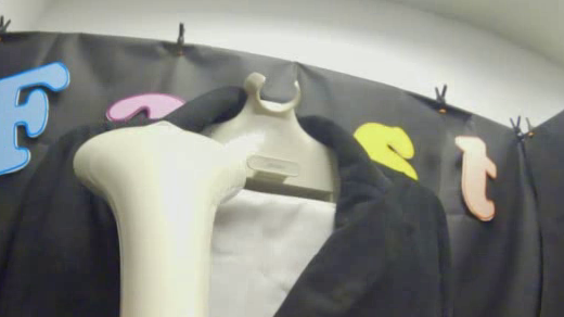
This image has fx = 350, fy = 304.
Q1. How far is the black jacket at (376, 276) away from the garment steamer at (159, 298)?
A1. About 0.174 metres.

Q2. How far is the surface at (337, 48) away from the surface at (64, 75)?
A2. About 1.280 metres.

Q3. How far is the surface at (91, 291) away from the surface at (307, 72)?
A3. About 0.893 metres.

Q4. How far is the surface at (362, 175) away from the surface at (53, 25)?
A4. About 1.998 metres.

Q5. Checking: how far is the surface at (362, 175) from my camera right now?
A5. Roughly 0.293 metres from the viewpoint.

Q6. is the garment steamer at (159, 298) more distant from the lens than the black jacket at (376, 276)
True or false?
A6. False.

